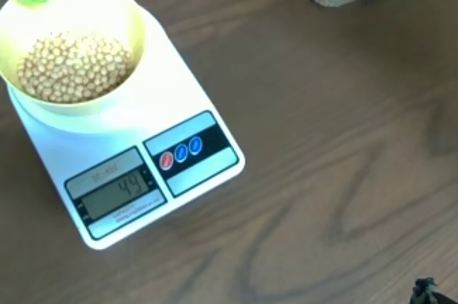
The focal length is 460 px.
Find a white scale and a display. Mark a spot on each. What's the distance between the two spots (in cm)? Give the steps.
White scale: pixel (138, 159), depth ~ 38.1 cm
Display: pixel (123, 189), depth ~ 37.4 cm
Difference in the image plane ~ 2.7 cm
Depth difference = 38.1 - 37.4 = 0.7 cm
Distance = sqrt(difference in the image plane**2 + depth difference**2) = sqrt(2.7**2 + 0.7**2) = 2.8 cm
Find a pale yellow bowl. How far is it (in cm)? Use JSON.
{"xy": [92, 7], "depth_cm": 38.4}
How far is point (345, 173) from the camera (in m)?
0.417
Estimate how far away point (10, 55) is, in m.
0.362
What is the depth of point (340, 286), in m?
0.378
